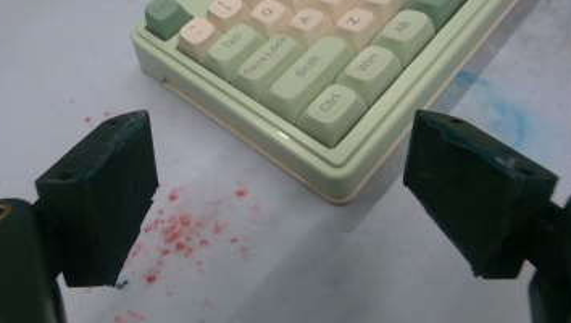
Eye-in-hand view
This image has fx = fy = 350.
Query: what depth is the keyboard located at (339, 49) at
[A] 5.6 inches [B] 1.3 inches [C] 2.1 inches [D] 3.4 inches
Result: [A]
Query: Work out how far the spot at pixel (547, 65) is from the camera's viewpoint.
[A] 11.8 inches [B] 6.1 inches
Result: [B]
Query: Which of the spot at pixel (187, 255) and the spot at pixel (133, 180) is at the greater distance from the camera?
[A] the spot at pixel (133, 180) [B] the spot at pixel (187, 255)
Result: [B]
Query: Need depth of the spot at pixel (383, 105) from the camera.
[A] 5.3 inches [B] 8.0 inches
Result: [A]
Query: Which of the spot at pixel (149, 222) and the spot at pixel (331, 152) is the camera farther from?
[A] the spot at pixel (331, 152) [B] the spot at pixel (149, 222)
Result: [B]
